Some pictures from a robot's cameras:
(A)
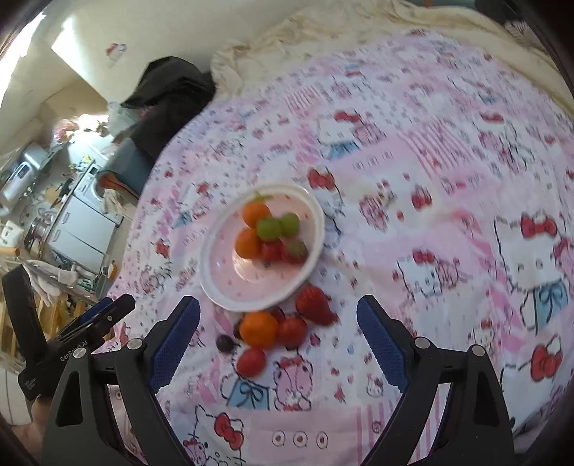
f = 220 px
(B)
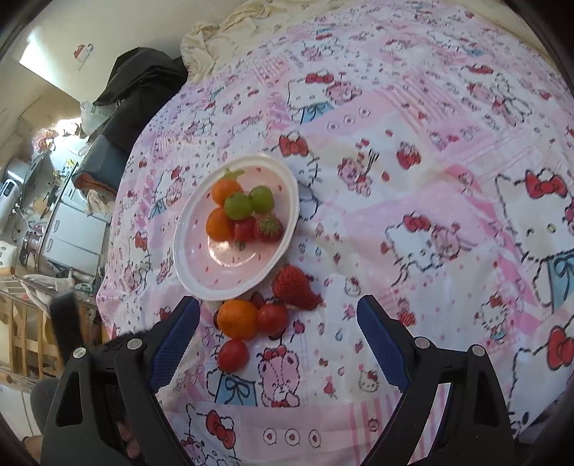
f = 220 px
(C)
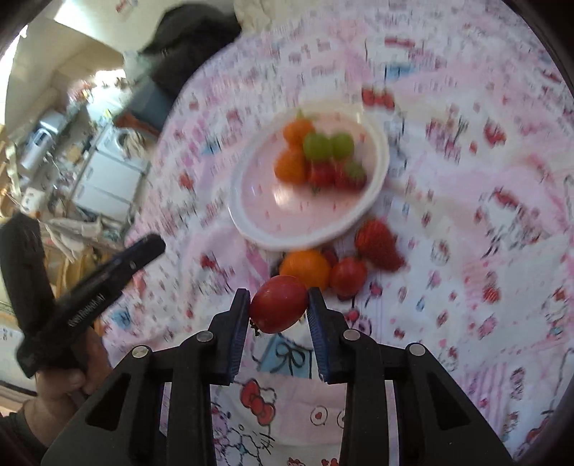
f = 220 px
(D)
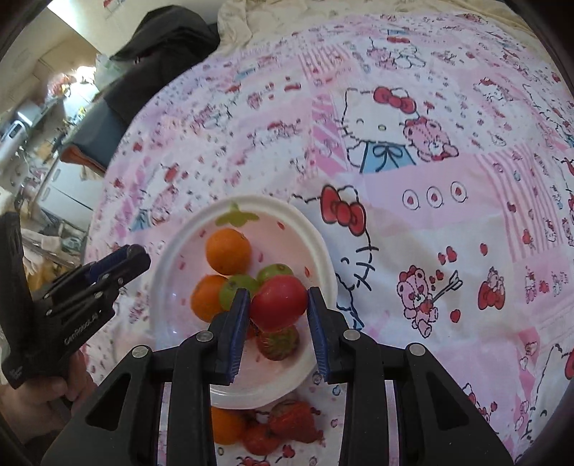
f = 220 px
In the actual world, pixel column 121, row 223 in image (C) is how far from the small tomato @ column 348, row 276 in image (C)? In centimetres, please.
Somewhere around 265.1 centimetres.
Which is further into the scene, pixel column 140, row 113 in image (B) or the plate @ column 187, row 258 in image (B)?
Looks like pixel column 140, row 113 in image (B).
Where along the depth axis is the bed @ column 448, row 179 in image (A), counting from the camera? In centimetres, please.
It's about 19.8 centimetres away.
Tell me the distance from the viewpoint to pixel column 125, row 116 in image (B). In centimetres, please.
I'd estimate 60.1 centimetres.
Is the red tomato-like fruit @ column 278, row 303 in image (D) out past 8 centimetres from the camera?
Yes.
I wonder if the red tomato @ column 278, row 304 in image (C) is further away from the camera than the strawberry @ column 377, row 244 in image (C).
No.
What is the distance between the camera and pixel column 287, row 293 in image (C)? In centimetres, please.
Around 11.2 centimetres.
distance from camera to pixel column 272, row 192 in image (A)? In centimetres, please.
Roughly 34.0 centimetres from the viewpoint.
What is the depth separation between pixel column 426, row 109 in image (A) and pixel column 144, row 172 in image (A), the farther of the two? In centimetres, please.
33.0 centimetres behind.
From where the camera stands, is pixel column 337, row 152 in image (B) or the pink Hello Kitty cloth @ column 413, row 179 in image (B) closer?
the pink Hello Kitty cloth @ column 413, row 179 in image (B)
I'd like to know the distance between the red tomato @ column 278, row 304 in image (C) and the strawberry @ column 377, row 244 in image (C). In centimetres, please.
About 9.3 centimetres apart.
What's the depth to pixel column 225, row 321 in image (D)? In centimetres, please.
The depth is 8.7 centimetres.
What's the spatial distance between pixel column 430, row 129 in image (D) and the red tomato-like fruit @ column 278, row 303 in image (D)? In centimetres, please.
Approximately 20.7 centimetres.
